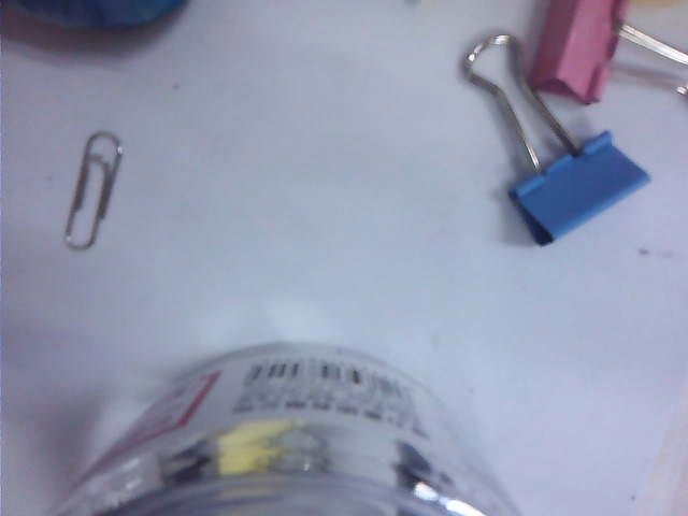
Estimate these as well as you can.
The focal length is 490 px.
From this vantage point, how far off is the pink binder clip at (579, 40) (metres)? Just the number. 0.107
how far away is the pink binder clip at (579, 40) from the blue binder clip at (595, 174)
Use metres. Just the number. 0.029
